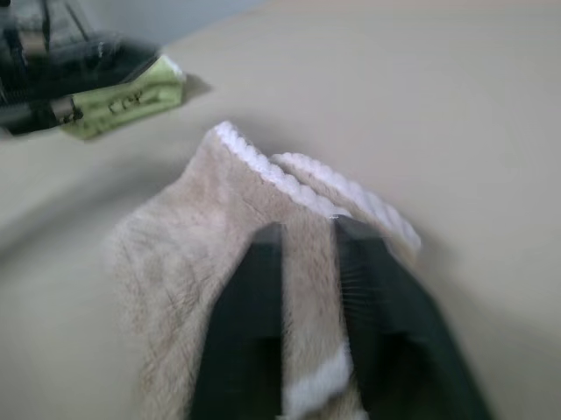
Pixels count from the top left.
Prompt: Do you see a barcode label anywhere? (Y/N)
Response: N

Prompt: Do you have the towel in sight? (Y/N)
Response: Y

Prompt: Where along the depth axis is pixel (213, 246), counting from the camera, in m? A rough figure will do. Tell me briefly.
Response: Looks like 0.18 metres.

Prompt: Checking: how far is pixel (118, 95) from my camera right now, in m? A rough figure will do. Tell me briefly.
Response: I'd say 0.42 metres.

